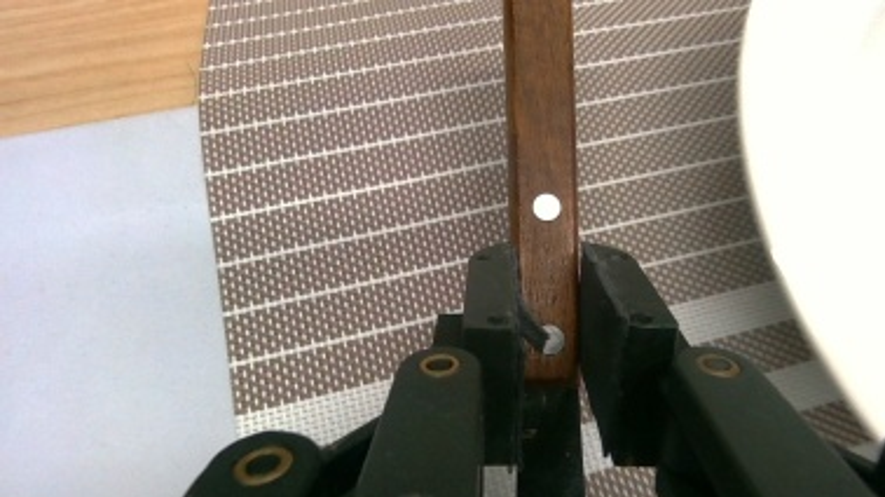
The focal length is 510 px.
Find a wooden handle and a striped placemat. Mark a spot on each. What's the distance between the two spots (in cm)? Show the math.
Wooden handle: at (549, 179), depth ~ 10.3 cm
Striped placemat: at (352, 85), depth ~ 14.9 cm
Difference across the image ~ 6.5 cm
Depth difference = 14.9 - 10.3 = 4.6 cm
Distance = sqrt(difference across the image**2 + depth difference**2) = sqrt(6.5**2 + 4.6**2) = 8.0 cm
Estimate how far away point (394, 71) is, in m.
0.152
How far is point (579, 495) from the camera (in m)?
0.091
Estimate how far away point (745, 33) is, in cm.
11.7
